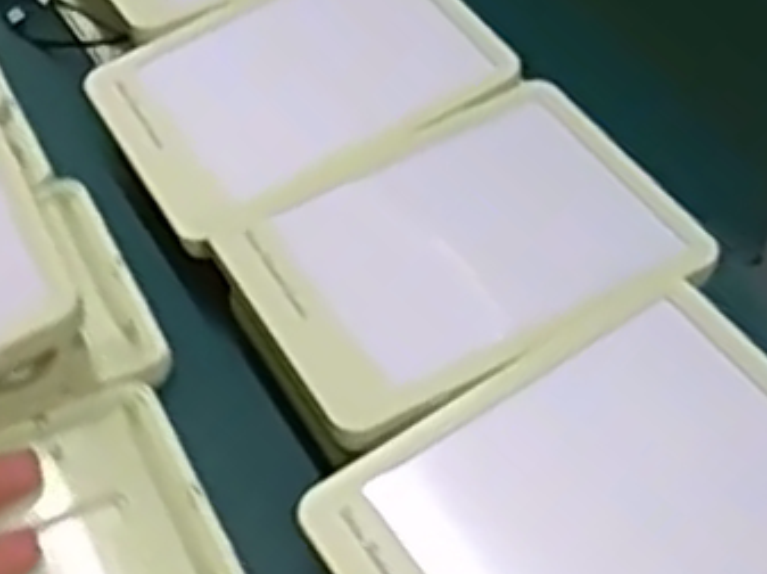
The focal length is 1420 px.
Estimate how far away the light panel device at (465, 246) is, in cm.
45.3
